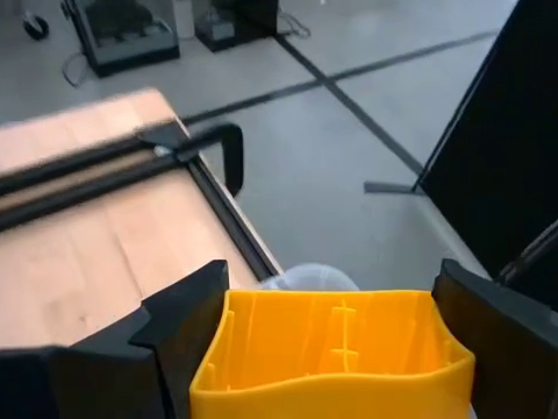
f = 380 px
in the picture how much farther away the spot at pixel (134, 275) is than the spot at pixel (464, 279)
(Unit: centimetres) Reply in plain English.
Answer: 34.1 centimetres behind.
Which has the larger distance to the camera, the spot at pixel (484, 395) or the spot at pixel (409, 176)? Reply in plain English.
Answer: I'd go with the spot at pixel (409, 176).
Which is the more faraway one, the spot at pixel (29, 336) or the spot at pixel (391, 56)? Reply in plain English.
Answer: Looks like the spot at pixel (391, 56).
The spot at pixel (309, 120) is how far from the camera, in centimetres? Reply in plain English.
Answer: About 197.9 centimetres.
